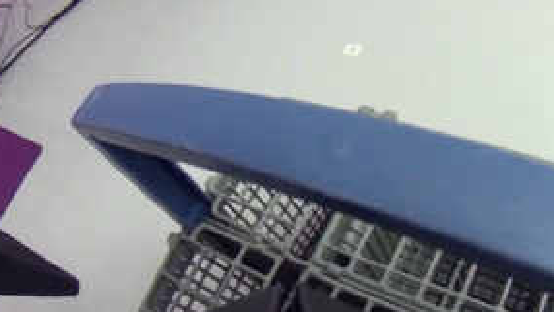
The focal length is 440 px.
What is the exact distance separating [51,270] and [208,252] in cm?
7.9

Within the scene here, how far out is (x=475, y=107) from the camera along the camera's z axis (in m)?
0.32

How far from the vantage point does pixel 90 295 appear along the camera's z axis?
36.7 cm

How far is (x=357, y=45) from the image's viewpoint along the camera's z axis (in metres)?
0.41

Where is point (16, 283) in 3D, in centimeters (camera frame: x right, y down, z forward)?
(-13.2, 6.2, 18.7)

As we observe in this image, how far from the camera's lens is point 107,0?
752 millimetres

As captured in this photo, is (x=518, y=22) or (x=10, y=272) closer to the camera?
(x=10, y=272)

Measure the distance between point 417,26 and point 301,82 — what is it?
12.4 centimetres

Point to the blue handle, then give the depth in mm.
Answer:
(469,187), 59 mm

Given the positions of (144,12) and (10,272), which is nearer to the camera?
(10,272)

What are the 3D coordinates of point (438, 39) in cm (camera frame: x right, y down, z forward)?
(14.6, -10.7, 37.3)

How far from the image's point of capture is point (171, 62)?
52.0 centimetres

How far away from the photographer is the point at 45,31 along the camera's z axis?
2.707ft

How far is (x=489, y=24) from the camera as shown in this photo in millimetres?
360

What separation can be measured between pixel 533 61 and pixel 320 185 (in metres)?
0.34

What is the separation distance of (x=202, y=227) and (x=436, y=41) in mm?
286

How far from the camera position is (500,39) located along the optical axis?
0.35 meters

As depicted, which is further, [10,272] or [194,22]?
[194,22]
